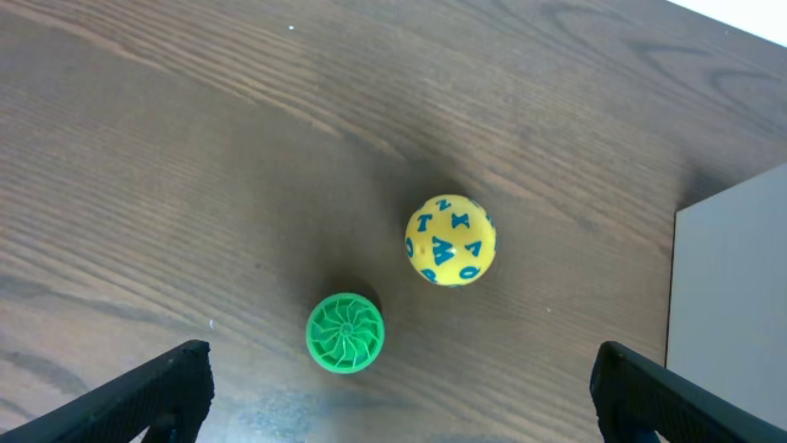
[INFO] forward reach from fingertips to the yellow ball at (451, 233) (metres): 0.158
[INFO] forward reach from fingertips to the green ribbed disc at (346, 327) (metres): 0.133
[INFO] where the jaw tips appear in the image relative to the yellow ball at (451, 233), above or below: below
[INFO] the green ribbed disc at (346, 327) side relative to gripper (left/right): left
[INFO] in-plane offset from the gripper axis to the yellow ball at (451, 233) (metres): 0.036 to the right, 0.048 down
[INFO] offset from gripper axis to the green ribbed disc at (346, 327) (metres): 0.033 to the left, 0.105 down
